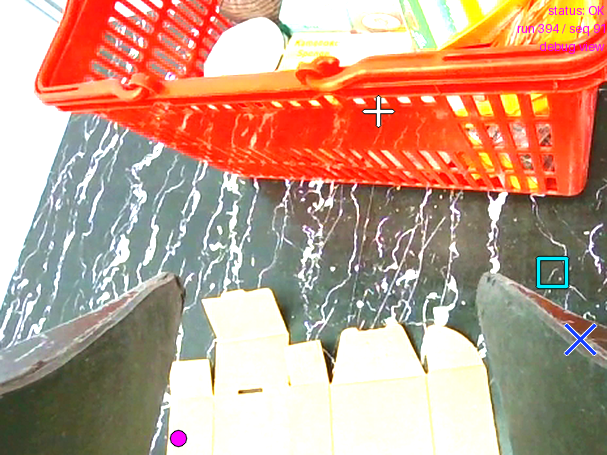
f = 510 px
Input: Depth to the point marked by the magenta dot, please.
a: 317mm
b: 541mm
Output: b
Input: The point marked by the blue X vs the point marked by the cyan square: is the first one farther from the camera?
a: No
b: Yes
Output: a
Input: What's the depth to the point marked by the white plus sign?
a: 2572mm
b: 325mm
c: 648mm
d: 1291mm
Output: b
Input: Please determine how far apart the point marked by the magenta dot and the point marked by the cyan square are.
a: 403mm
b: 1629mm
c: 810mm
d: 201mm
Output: a
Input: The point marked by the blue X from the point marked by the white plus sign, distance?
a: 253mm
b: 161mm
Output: a
